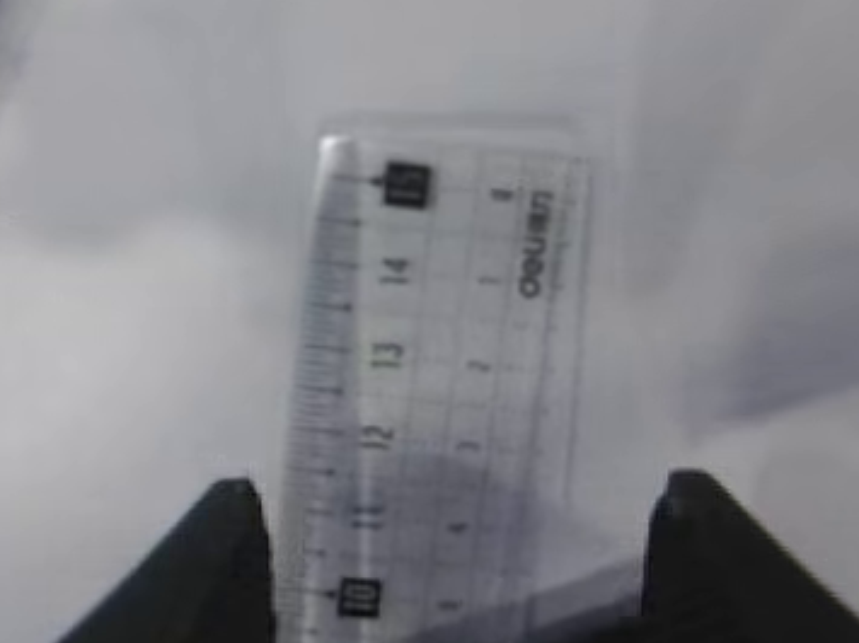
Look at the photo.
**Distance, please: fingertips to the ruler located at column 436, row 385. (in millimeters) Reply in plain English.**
The gap from the gripper tips to the ruler is around 25 mm.

